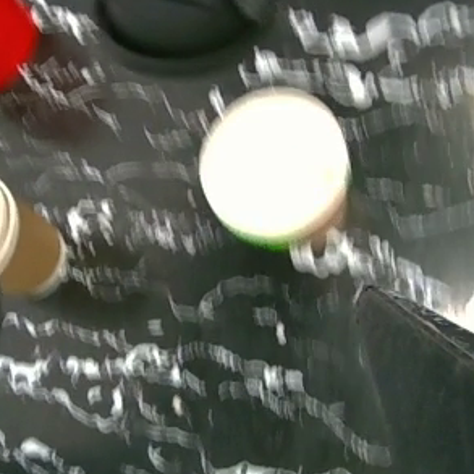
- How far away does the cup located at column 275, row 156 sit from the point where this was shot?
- 0.38 m
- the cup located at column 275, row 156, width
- 0.09 m
